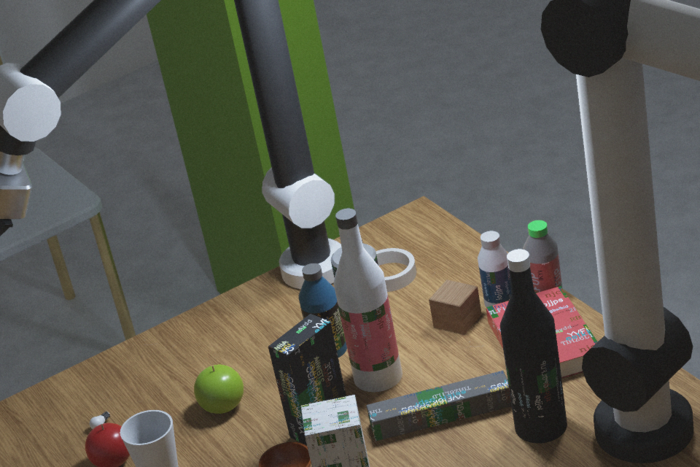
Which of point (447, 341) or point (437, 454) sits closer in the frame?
point (437, 454)

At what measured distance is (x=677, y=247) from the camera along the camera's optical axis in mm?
4150

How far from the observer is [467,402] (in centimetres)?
244.6

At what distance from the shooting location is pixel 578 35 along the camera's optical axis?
1984mm

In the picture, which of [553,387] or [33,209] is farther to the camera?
[33,209]

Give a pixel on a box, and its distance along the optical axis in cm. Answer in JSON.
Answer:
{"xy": [305, 369], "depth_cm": 241.2}

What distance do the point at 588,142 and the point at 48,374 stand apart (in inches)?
92.58

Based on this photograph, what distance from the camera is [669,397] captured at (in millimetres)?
2319

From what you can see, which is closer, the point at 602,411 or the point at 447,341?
the point at 602,411

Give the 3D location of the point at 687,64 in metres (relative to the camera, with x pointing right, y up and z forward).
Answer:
(0.396, 0.198, 1.954)

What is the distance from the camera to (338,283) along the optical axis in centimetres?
246.3

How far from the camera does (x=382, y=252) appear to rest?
2.825 meters

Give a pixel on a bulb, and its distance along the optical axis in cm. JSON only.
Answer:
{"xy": [99, 419], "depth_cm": 257.7}

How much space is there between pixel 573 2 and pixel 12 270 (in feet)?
9.533

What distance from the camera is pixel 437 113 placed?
16.149 feet

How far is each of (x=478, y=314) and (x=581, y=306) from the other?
0.535 feet

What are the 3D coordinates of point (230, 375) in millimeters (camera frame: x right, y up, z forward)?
(-183, -216, 2540)

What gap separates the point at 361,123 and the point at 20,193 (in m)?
2.595

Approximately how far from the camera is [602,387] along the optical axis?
2290mm
